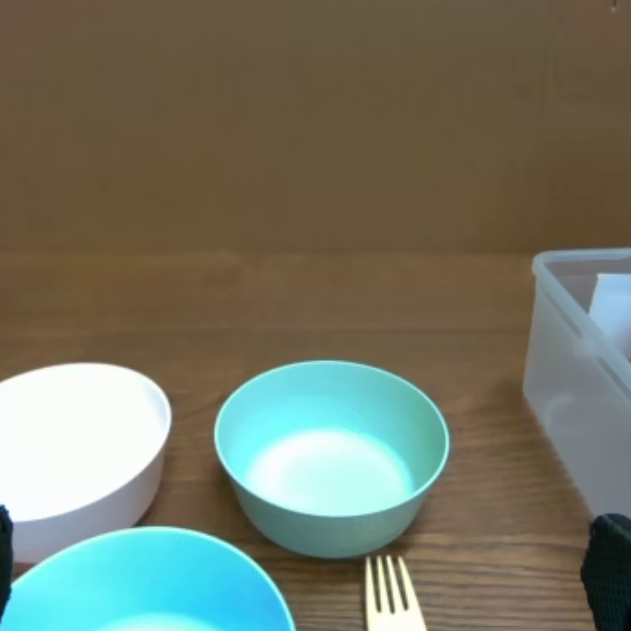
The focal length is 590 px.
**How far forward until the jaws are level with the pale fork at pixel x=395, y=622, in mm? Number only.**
101

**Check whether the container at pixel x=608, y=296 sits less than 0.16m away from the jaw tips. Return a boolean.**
false

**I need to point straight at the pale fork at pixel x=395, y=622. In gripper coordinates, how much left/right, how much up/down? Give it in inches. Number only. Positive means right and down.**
1.6, 6.1

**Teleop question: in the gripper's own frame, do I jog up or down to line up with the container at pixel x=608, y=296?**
down

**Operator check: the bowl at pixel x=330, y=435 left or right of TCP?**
right

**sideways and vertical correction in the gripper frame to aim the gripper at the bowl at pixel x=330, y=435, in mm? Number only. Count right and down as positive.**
17, 143

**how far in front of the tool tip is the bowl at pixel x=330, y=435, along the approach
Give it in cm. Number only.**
21.9

